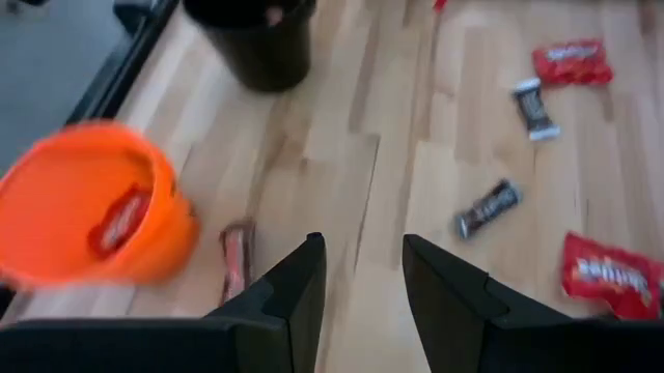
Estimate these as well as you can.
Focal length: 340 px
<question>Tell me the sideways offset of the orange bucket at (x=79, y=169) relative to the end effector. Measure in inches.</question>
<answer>Laterally, the orange bucket at (x=79, y=169) lies away from the gripper tips by 10.4in to the left.</answer>
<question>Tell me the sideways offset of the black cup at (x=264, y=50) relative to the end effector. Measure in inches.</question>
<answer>Laterally, the black cup at (x=264, y=50) lies away from the gripper tips by 3.5in to the left.</answer>
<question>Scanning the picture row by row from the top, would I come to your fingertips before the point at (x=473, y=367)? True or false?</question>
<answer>True.</answer>
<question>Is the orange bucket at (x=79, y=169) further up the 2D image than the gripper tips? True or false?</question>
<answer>True.</answer>
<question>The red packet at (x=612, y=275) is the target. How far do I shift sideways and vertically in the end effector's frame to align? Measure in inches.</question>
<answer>In the gripper frame, pointing the fingers straight at the red packet at (x=612, y=275) calls for a shift of 9.7in to the right and 4.9in down.</answer>
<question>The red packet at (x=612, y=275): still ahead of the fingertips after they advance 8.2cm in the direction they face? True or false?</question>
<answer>True.</answer>
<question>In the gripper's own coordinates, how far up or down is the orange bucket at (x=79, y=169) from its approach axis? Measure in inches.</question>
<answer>The gripper's vertical error to the orange bucket at (x=79, y=169), expressed in its own frame, is 1.5in down.</answer>
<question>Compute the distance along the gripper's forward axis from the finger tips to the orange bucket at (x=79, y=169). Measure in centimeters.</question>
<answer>Depth-wise, along the approach, the orange bucket at (x=79, y=169) lies in front of the fingers by 21.9cm.</answer>
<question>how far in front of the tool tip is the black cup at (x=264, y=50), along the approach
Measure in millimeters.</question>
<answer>Only counting the approach direction, the black cup at (x=264, y=50) is forward of the fingertip plane by 297mm.</answer>
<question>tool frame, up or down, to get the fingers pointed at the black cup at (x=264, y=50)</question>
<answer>For pointing at the black cup at (x=264, y=50), the required vertical shift in the gripper's own frame is up.</answer>
